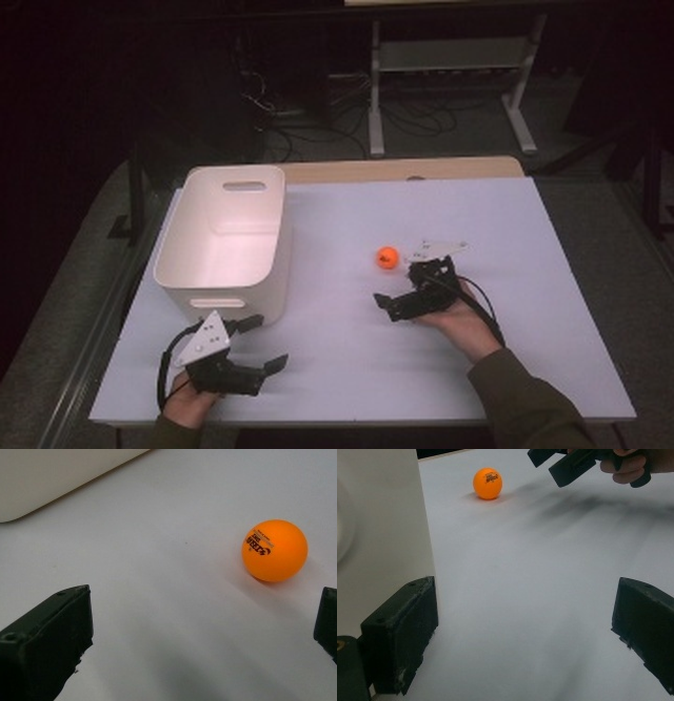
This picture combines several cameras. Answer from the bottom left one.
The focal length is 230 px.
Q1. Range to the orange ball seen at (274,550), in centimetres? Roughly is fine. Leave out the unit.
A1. 13

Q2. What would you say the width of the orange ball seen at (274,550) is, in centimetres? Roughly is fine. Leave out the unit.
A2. 4

